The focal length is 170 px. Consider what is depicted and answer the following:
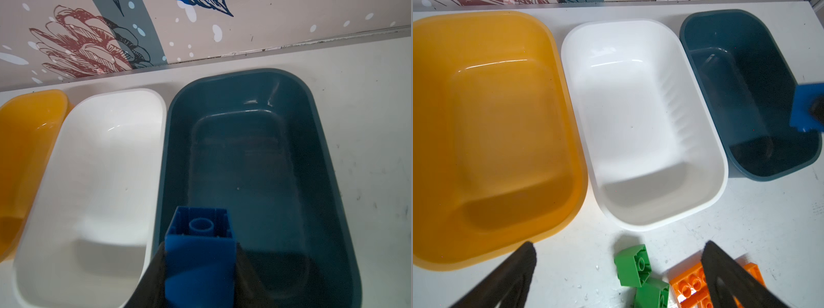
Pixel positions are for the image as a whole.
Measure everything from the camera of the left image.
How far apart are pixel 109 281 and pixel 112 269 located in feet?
0.04

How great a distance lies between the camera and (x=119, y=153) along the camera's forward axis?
28.2 cm

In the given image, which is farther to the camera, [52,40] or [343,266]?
[52,40]

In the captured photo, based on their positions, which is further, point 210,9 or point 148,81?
point 148,81

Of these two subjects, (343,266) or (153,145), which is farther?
(153,145)

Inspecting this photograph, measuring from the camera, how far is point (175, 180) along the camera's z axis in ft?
0.68

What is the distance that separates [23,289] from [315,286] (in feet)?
0.96

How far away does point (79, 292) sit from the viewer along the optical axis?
19.3cm

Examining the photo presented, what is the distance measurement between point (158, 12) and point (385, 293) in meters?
0.45

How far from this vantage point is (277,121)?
0.25 metres

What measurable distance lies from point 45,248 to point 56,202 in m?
0.05

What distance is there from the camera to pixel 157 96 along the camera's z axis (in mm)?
228

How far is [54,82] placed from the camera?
1.437 feet

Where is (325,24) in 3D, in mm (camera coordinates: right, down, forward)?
(202, -204, 295)

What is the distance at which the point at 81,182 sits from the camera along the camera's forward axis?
0.26 m

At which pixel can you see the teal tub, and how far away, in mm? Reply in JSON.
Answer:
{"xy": [300, 160], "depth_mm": 207}

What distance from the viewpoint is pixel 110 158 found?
0.927ft

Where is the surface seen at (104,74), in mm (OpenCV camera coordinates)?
(-243, -180, 405)
